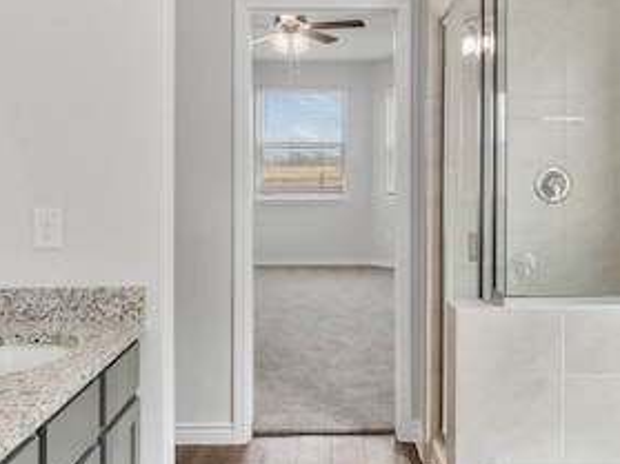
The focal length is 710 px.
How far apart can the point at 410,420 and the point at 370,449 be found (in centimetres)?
24

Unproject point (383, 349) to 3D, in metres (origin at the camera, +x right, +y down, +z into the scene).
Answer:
(0.54, 0.86, 5.19)

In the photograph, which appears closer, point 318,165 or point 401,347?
point 401,347

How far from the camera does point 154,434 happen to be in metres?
2.25

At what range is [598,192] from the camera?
2.28 meters

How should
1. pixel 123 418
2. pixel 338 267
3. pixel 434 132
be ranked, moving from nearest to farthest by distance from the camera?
pixel 123 418
pixel 434 132
pixel 338 267

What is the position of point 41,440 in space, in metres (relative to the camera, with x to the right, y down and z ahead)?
(-0.55, 0.43, 1.50)

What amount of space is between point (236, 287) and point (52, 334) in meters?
1.42

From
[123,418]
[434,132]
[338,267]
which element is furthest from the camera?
[338,267]

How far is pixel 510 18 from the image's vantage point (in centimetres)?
222

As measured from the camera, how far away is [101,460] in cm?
188

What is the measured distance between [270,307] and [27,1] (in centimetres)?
473

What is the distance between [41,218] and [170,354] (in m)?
0.57

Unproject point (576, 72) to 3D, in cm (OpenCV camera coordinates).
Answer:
(88, -53, 231)

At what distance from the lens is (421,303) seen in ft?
11.0

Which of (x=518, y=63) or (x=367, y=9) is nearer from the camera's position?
(x=518, y=63)

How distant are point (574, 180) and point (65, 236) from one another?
1.61 metres

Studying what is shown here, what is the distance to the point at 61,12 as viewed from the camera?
7.17 ft

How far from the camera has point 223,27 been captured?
340cm

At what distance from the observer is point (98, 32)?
86.0 inches

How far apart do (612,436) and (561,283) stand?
1.46ft

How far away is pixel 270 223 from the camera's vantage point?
887 cm
